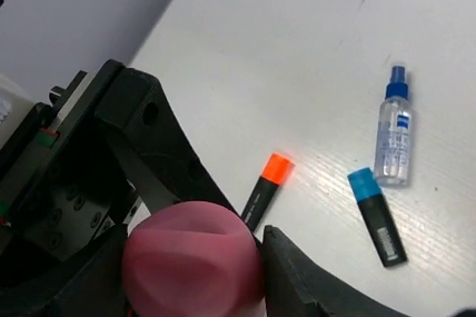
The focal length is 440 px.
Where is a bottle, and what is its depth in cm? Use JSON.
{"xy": [392, 171], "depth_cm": 44.4}
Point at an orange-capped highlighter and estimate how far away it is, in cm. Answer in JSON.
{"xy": [277, 169], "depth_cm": 52.3}
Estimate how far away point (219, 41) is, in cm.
63.7
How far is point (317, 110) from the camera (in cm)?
52.9
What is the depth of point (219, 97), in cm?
61.1
